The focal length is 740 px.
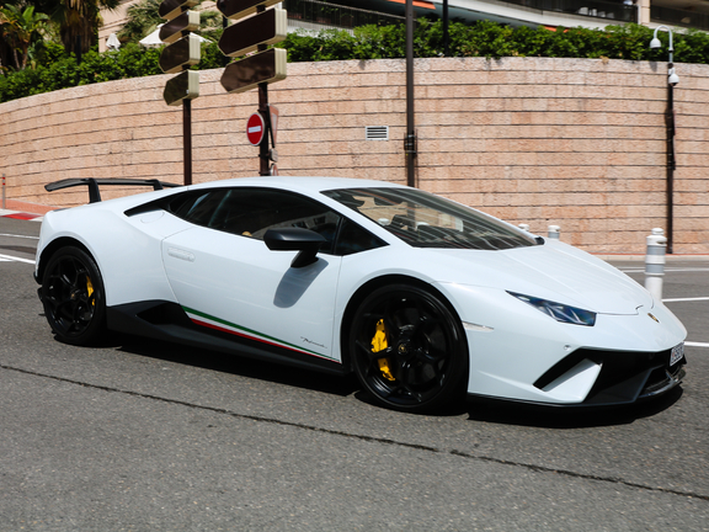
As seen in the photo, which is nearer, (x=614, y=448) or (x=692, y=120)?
(x=614, y=448)

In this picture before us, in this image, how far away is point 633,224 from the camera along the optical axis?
17.4 meters

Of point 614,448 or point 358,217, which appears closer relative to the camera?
point 614,448

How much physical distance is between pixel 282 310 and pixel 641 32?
1682 cm

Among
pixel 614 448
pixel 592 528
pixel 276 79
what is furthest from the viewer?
pixel 276 79

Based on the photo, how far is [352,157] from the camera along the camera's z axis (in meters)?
17.8

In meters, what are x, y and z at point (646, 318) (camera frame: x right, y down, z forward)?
(1.44, 0.26, 3.62)

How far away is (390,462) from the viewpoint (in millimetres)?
3041

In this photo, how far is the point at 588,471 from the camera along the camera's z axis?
9.68ft

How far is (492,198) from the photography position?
17391 mm

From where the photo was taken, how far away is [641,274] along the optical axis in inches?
450

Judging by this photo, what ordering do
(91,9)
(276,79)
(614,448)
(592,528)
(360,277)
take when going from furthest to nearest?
(91,9) → (276,79) → (360,277) → (614,448) → (592,528)

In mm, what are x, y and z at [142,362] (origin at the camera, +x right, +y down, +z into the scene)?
(-1334, 607, 4681)

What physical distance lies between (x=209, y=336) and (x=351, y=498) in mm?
1904

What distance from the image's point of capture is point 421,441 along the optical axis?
329 cm

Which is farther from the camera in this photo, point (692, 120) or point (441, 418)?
point (692, 120)

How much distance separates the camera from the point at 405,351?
3624 mm

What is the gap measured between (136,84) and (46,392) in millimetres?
17631

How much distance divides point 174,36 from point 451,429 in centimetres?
1223

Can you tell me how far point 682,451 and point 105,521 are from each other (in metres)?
2.35

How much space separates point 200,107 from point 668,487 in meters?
17.8

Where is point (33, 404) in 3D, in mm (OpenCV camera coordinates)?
(-1617, 698, 3765)

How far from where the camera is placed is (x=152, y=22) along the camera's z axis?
91.7 ft
